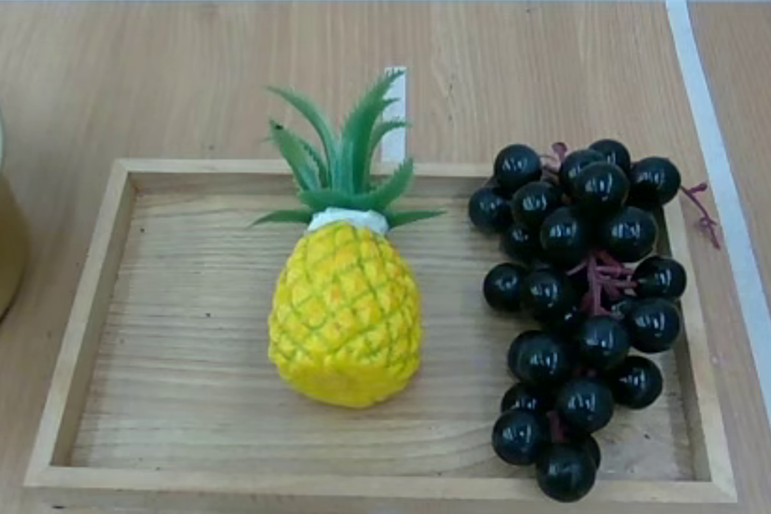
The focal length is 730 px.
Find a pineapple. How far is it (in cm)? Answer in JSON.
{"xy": [347, 297], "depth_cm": 25.3}
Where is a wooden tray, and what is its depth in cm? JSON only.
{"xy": [171, 413], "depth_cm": 29.6}
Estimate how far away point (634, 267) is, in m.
0.295
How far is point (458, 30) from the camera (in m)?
0.413
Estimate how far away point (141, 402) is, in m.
0.298
